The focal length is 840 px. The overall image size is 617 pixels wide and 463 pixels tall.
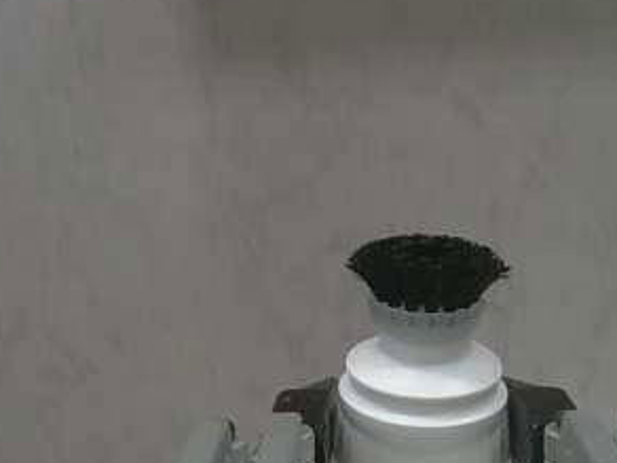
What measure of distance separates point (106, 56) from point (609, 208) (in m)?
0.267

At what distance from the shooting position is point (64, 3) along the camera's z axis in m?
0.444

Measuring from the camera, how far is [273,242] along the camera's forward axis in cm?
42.8

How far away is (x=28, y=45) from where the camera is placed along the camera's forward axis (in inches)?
17.93

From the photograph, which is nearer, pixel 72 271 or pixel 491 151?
pixel 491 151

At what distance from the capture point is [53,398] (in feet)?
1.603

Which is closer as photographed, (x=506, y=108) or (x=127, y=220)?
(x=506, y=108)

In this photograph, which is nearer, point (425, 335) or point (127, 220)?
point (425, 335)

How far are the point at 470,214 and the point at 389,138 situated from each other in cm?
5.4

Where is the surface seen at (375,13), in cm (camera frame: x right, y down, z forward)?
(3.2, -10.4, 39.2)

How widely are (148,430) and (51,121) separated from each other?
7.00 inches

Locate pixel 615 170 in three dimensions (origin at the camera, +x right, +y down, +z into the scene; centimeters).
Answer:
(14.1, -2.8, 36.7)

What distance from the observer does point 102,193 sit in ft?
1.494

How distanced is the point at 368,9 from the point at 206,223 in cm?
13.8

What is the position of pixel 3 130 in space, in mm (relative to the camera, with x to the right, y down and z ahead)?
(-167, -56, 469)

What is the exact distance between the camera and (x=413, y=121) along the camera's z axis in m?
0.394

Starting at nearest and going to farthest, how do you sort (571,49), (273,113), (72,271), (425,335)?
(425,335)
(571,49)
(273,113)
(72,271)

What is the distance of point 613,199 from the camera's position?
1.212 feet

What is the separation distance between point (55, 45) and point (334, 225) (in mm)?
179

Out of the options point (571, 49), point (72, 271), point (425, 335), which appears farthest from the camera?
point (72, 271)

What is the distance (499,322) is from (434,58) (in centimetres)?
13.1

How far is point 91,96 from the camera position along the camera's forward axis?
0.448 m

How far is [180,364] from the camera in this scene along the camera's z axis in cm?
45.7
